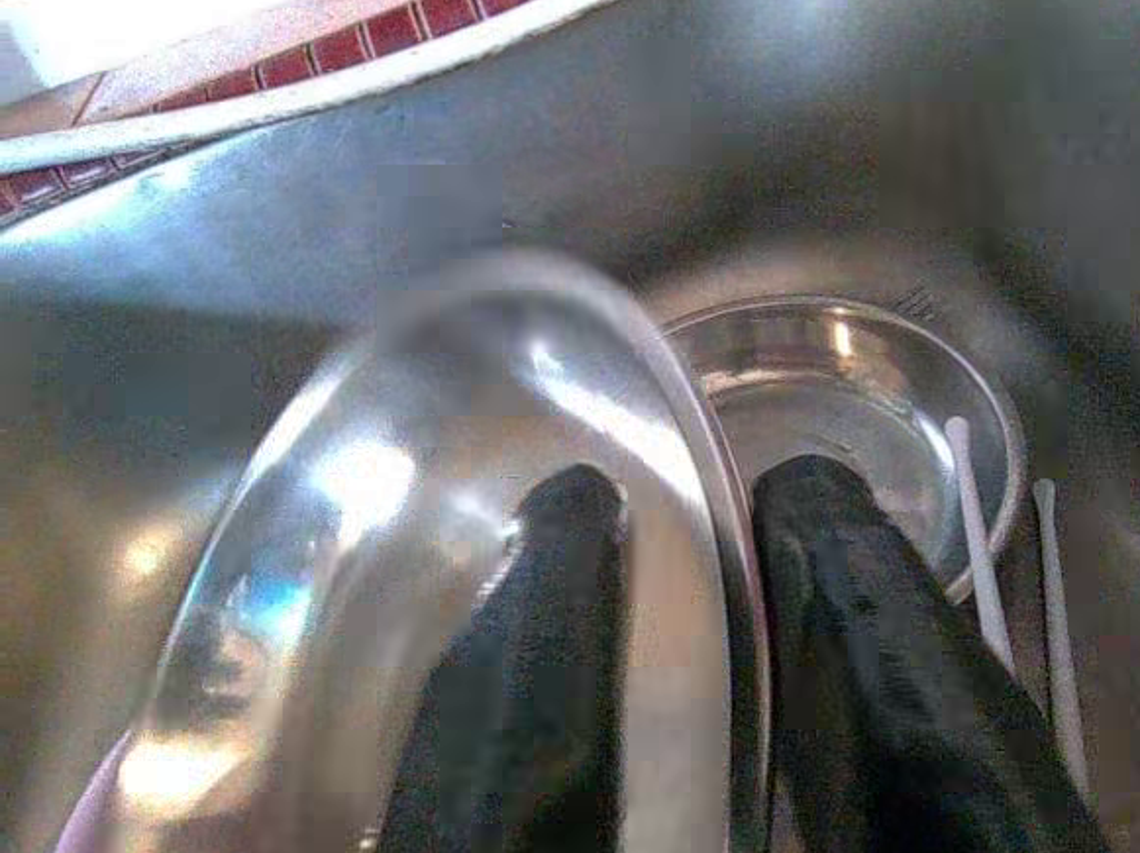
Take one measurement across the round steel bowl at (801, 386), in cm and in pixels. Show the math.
Physical size ≈ 14.1 cm
Edge pixels: (684, 319), (1014, 508)
Size in pixels = √((1014 - 684)² + (508 - 319)²) = 380 px
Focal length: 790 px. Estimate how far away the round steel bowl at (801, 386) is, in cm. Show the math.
Distance = focal length · physical size / size in pixels = 790 · 14.1 / 380 = 29.3 cm
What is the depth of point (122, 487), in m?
0.308
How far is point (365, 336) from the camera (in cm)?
18.7
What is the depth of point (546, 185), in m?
0.284
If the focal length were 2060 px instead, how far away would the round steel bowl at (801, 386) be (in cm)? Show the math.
Distance = focal length · physical size / size in pixels = 2060 · 14.1 / 380 = 76.4 cm
